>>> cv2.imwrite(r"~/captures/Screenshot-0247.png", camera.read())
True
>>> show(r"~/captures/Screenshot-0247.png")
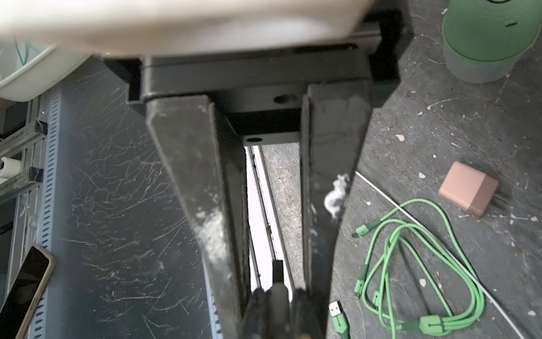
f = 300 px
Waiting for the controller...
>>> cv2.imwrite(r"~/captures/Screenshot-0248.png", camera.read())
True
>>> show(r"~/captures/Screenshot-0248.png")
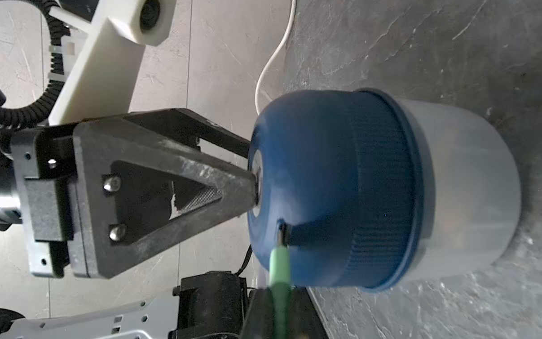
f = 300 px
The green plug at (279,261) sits 0.094m from the camera.
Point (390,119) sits 0.122m from the camera.
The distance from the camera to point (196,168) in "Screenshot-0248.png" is 0.137m.
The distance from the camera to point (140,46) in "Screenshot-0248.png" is 0.165m.
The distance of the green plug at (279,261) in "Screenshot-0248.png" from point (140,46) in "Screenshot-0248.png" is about 0.137m.
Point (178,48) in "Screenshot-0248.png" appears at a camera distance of 0.577m.
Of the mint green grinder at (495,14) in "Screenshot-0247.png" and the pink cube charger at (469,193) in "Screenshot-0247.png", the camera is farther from the pink cube charger.
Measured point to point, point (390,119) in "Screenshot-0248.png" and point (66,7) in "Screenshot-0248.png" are 0.159m apart.
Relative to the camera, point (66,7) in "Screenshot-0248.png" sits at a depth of 0.142m.
